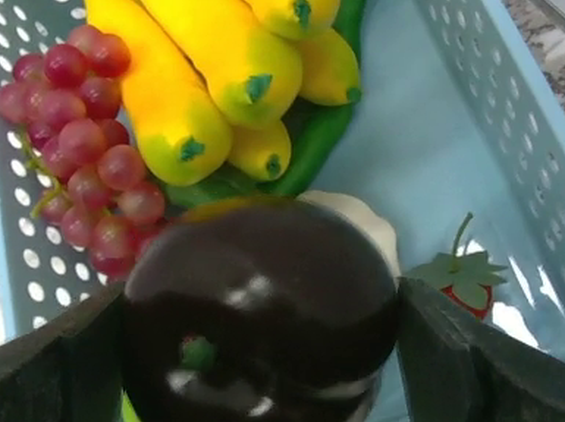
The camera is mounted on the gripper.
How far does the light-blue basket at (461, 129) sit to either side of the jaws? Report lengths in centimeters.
With respect to the gripper tips, the lateral displacement of the light-blue basket at (461, 129) is 8.8 centimeters right.
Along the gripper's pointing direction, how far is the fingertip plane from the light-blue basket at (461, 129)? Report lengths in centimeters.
Along where the gripper points, the separation between its tips and the light-blue basket at (461, 129) is 11.9 centimeters.
